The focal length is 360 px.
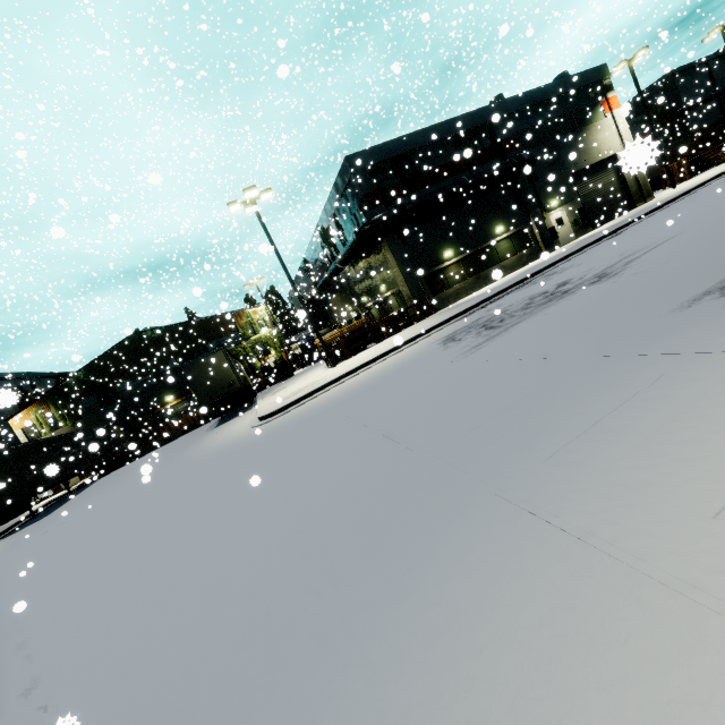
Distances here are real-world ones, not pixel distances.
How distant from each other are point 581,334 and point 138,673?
25.4 feet

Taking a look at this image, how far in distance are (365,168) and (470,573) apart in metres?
23.8

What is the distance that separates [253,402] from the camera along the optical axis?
2544 cm

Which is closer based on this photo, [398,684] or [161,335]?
[398,684]

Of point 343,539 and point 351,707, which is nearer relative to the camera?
point 351,707

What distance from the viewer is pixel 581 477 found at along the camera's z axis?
10.2ft

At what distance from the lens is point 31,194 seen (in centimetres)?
972

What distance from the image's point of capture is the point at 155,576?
536 centimetres

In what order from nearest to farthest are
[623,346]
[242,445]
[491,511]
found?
1. [491,511]
2. [623,346]
3. [242,445]

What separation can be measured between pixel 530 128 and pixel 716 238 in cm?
2263

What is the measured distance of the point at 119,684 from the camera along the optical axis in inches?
134

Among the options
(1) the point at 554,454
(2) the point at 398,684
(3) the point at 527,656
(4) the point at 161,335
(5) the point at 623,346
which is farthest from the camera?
(4) the point at 161,335

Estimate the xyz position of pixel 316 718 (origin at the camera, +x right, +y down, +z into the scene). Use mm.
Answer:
(-280, 2173, 2211)

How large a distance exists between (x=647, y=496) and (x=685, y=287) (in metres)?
5.82

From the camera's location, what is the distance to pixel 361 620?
9.05 feet

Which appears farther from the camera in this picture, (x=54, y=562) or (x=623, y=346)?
(x=54, y=562)

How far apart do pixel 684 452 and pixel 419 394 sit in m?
5.24

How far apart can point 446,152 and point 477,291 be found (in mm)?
9694

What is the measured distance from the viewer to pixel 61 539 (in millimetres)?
11367

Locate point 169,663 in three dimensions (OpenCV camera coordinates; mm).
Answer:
(-1790, 2787, 3359)

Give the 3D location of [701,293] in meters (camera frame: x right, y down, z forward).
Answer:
(5.44, -1.10, 5.81)

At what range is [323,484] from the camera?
5668 millimetres

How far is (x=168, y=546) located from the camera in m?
6.30
